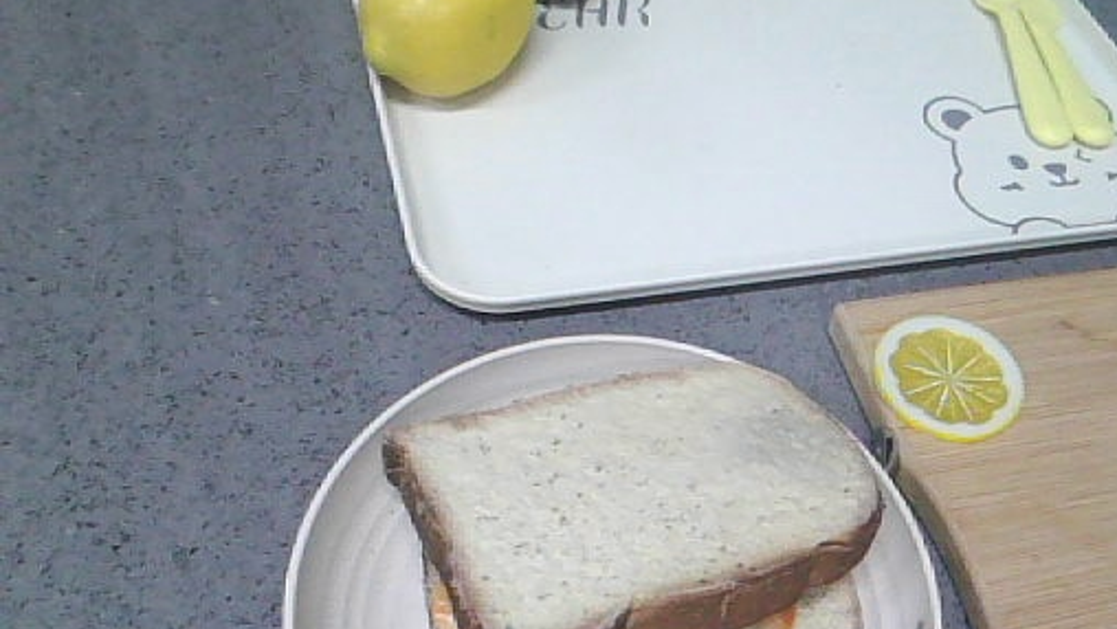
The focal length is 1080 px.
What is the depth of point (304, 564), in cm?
32.0
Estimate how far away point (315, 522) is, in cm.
32.6
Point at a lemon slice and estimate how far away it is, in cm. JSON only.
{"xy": [946, 374], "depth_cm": 40.9}
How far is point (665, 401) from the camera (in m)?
0.362
